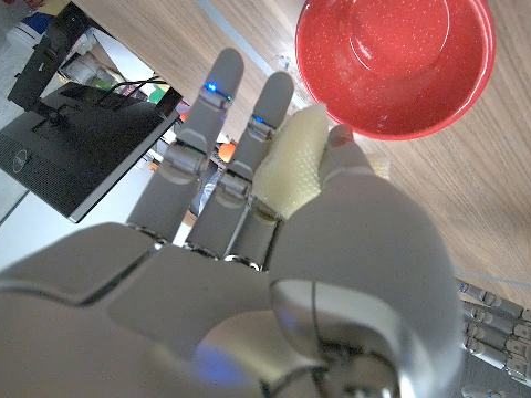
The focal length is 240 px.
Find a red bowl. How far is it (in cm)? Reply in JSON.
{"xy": [393, 60], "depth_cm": 25.0}
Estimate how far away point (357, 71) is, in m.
0.271
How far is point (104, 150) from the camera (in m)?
0.636
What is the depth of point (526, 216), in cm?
34.2
